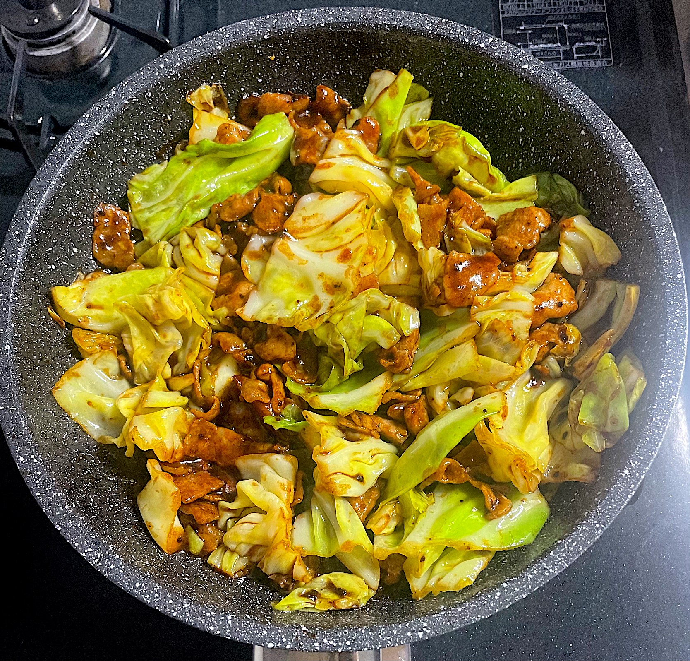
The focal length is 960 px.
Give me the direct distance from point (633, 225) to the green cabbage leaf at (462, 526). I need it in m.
0.143 meters

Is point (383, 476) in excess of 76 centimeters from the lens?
no

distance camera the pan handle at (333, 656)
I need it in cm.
38.2 centimeters

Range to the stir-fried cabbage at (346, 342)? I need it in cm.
39.0 centimeters

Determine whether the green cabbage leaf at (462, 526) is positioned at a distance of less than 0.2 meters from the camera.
no

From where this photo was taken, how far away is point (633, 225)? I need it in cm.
39.7 centimeters

